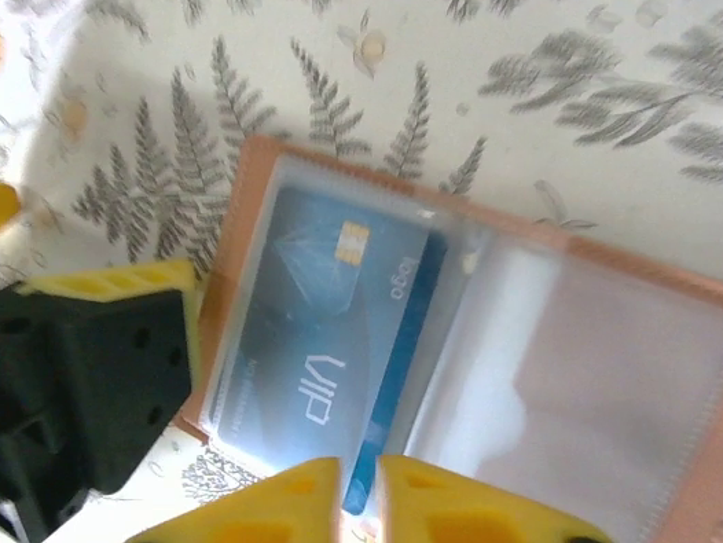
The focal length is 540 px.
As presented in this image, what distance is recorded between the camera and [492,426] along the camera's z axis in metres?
0.148

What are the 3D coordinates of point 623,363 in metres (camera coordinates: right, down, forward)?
(0.066, 0.023, 0.135)

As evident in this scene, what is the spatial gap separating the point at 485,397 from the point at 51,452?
4.39 inches

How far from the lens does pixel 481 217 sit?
0.484ft

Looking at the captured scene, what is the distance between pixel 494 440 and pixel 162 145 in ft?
0.486

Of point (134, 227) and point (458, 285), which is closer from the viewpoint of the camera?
point (458, 285)

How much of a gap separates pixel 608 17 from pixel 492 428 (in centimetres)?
11.1

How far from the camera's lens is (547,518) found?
6.7 cm

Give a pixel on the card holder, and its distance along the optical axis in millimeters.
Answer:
(626,363), 135 millimeters

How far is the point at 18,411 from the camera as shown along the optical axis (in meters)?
0.118

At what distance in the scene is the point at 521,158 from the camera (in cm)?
14.3

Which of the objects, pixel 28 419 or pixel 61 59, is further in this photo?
pixel 61 59

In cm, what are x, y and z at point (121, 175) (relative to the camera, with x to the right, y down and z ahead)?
(-9.0, -3.6, 20.0)

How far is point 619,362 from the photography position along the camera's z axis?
0.445 feet

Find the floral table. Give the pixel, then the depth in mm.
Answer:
[571, 61], 138 mm

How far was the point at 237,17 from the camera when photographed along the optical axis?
0.580ft

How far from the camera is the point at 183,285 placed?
0.153m

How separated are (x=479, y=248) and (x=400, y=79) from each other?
2.13 inches

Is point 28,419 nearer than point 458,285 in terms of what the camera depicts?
Yes

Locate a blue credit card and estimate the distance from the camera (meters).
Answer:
(311, 336), 0.162 meters
